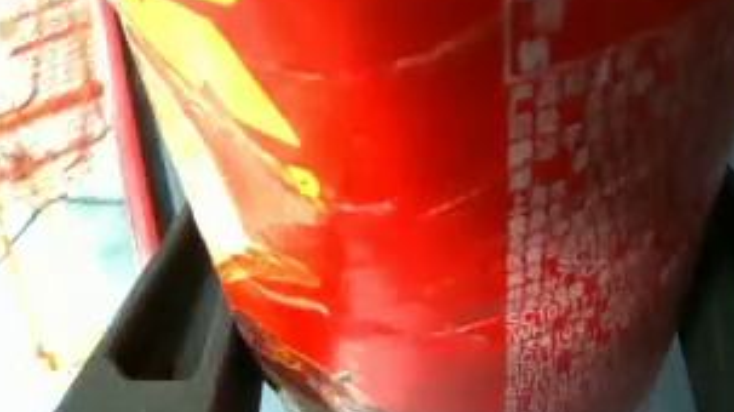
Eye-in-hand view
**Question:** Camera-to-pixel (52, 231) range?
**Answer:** 1.48 meters.

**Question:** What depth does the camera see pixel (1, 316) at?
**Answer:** 1.37 meters.

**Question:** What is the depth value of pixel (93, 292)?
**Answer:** 1.40 meters.

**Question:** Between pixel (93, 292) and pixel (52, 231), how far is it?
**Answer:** 0.16 meters.

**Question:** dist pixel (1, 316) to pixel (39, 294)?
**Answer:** 0.07 meters.

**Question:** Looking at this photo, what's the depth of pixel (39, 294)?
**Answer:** 1.40 meters.

